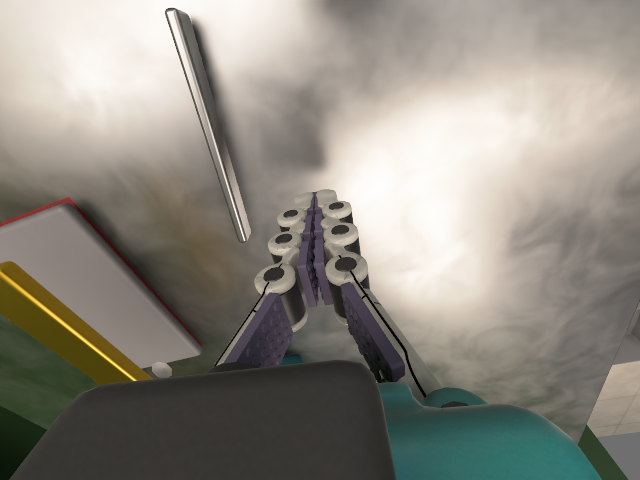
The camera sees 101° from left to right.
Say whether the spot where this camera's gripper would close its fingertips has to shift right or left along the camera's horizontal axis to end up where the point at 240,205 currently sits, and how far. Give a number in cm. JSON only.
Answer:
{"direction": "left", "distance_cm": 6.2}

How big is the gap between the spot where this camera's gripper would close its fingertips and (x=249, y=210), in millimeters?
94

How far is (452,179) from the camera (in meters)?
0.21

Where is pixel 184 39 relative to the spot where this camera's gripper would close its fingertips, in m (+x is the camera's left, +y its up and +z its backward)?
(0.074, 0.101, 0.003)

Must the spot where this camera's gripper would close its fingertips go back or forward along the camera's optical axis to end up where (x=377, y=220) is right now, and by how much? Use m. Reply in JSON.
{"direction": "forward", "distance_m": 0.077}

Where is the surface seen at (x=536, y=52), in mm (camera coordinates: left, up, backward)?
(-134, 116, -163)

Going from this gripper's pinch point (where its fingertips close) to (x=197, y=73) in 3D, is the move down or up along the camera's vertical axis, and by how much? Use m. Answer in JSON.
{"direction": "up", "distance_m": 0.088}

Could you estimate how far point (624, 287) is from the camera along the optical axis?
0.27 m

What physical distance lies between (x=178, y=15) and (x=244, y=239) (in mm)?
142

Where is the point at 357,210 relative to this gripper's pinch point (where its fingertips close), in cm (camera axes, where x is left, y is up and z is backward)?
(-3.3, 1.4, -7.2)

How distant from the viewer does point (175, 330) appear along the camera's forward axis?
0.916ft

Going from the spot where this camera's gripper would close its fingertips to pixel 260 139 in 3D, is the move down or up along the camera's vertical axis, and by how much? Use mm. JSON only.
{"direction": "up", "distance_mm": 62}

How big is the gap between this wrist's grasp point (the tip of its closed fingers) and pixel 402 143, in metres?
0.10

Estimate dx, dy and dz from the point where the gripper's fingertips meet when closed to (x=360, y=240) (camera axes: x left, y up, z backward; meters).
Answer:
(-0.038, -0.011, -0.088)

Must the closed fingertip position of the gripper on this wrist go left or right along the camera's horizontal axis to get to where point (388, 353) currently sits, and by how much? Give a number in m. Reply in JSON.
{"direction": "right", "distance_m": 0.017}

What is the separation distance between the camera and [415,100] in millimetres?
177

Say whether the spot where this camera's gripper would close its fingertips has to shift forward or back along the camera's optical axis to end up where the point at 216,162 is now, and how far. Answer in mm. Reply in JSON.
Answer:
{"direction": "forward", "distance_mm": 33}

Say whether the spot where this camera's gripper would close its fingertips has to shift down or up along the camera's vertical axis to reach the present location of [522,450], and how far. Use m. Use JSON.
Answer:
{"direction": "down", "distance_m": 0.037}
